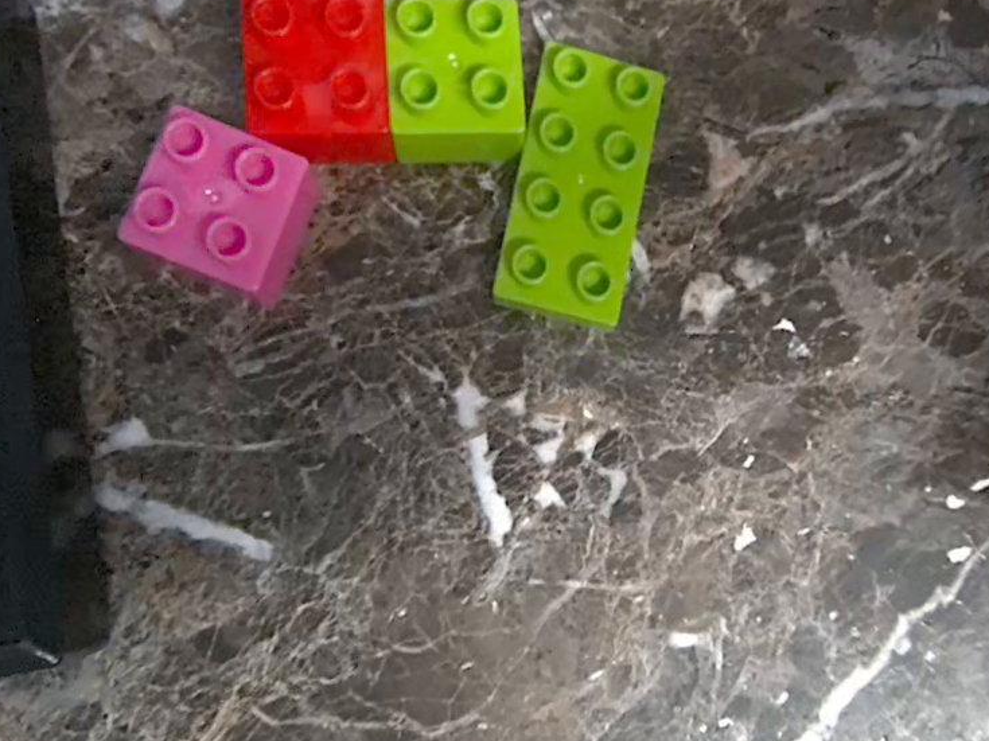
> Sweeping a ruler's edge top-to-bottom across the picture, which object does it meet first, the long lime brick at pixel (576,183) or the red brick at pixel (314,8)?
the red brick
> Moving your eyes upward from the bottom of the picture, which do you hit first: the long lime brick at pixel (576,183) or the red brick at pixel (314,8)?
the long lime brick
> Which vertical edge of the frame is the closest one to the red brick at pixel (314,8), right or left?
left
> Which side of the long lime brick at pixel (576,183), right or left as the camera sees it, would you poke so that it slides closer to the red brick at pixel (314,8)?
right
